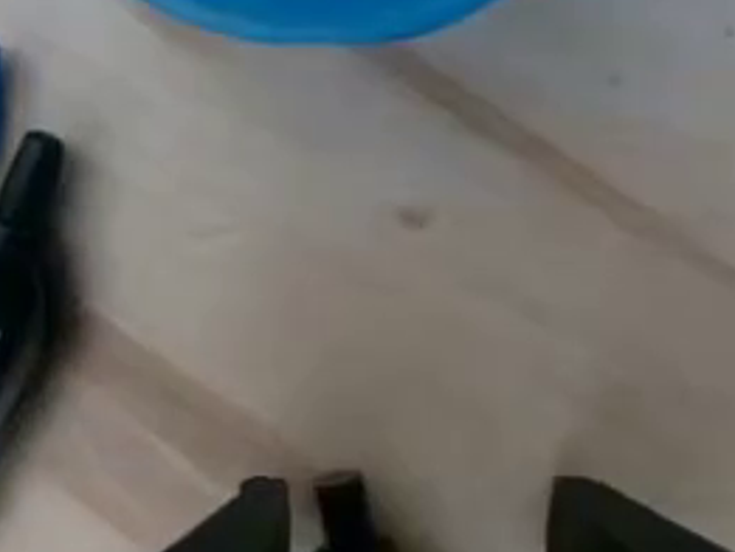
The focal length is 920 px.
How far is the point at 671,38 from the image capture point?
0.094m

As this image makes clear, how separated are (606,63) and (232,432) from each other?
5.7 cm

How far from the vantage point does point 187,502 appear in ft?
0.349

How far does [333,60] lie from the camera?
0.098 metres

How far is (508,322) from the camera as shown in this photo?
3.94 inches

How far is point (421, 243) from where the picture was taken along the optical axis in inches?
3.93

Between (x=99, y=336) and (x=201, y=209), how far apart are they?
1.9cm

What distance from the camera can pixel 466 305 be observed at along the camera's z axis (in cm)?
10.0

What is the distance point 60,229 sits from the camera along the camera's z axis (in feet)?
0.345

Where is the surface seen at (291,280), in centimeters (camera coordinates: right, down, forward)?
(-0.9, 0.1, 10.2)

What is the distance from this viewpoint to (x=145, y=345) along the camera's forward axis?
105mm

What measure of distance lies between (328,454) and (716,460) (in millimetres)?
43

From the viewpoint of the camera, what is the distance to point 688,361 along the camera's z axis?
0.098m

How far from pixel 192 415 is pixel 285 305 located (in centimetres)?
1.7

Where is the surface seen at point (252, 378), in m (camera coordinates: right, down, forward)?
(-0.013, 0.012, 0.104)

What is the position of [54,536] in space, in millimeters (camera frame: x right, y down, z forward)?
(-38, 31, 107)

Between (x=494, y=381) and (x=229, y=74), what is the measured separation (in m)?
0.044

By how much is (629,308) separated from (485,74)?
29 millimetres
